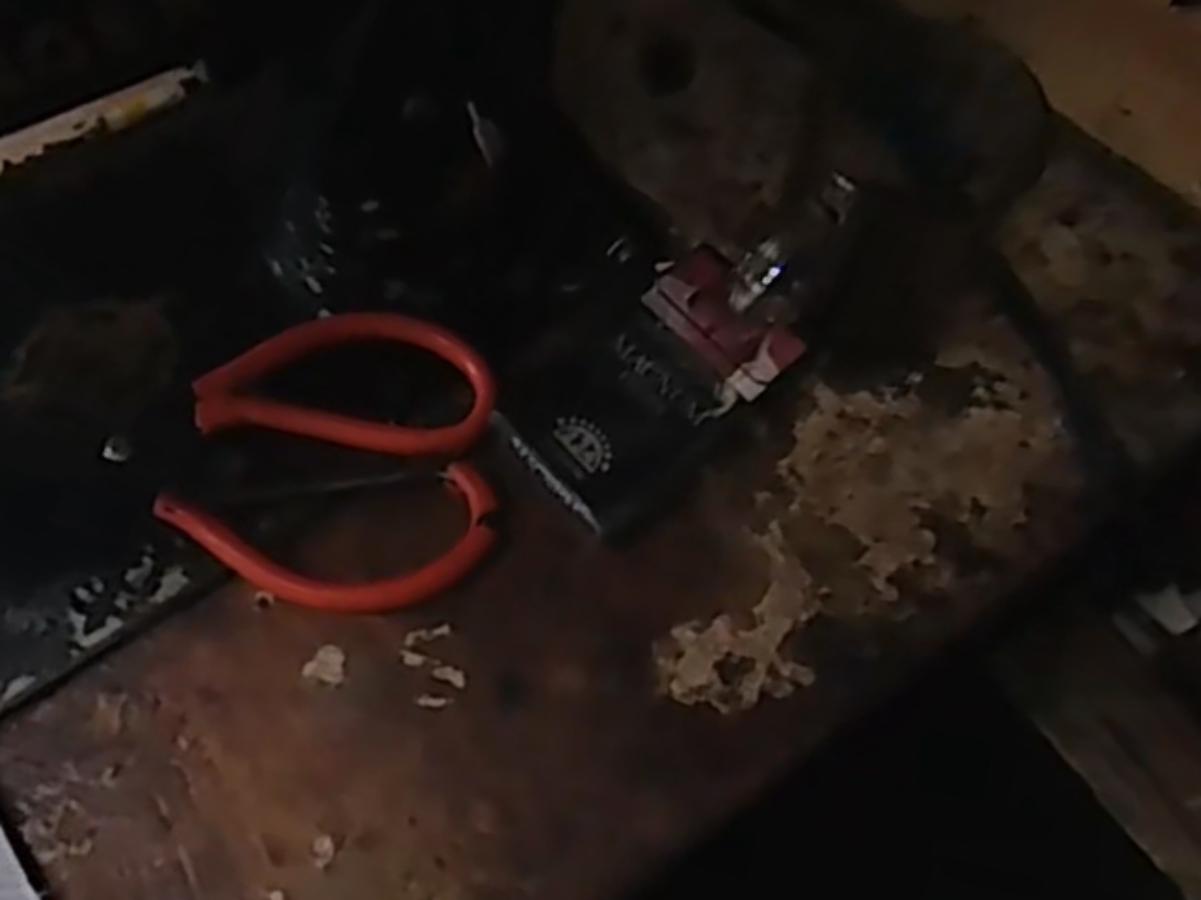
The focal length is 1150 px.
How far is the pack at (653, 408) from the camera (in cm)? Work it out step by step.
Edge pixels: (527, 467), (731, 272)
Physical span ≈ 9.2 cm
Span in the image = √((731 - 527)² + (467 - 272)²) = 282 px
Depth = focal length × physical span / span in the image = 1150 × 9.2 / 282 = 37.5 cm
